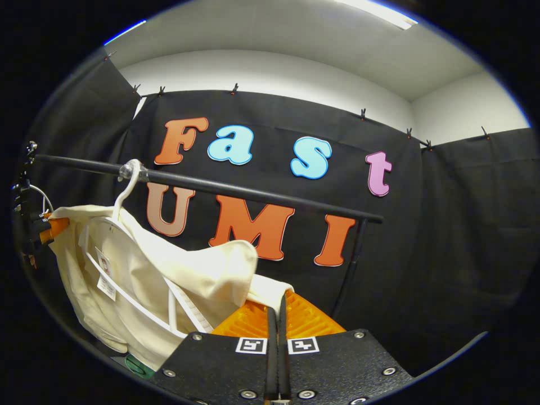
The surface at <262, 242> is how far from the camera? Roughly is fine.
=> Its depth is about 33 inches.
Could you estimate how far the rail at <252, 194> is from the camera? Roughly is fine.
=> It's about 10 inches away.
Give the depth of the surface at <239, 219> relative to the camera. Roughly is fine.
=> I'd estimate 33 inches.
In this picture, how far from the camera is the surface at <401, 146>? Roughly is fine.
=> It's roughly 36 inches from the lens.
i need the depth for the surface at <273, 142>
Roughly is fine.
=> About 35 inches.
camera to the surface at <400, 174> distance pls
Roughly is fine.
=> Roughly 35 inches from the viewpoint.
